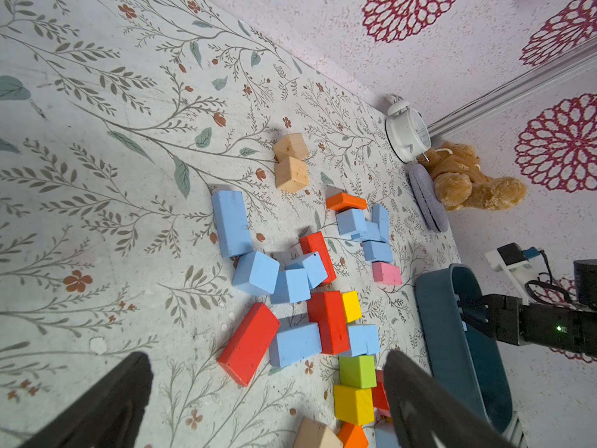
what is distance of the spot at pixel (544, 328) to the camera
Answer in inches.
about 15.8 in
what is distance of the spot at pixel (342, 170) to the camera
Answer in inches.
about 17.5 in
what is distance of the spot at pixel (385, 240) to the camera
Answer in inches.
about 17.8 in
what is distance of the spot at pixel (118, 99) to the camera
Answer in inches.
about 8.1 in
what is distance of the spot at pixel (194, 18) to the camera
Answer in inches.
about 11.7 in
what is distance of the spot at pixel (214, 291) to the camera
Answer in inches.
about 8.8 in
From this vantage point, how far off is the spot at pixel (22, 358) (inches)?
about 5.1 in
